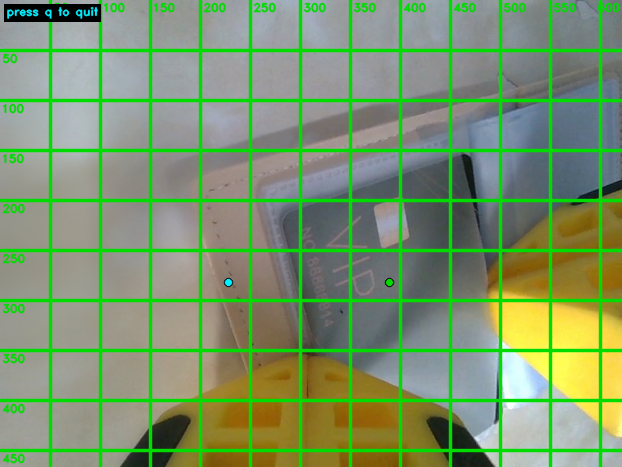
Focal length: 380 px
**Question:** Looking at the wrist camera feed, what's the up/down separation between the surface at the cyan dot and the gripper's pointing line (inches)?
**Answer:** up: 1.0

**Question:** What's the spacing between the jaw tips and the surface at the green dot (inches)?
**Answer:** 1.2

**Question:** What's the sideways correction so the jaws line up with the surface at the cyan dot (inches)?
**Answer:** left: 0.7

